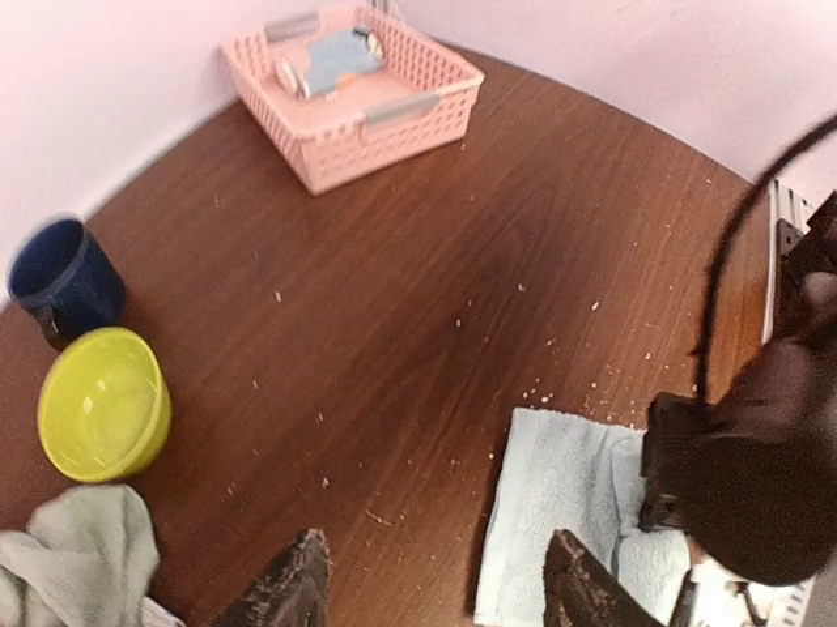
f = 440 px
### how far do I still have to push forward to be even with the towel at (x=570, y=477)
roughly 16.1cm

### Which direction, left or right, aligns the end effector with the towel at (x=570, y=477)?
right

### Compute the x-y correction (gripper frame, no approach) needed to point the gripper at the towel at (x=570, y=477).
right 9.9cm; down 13.3cm

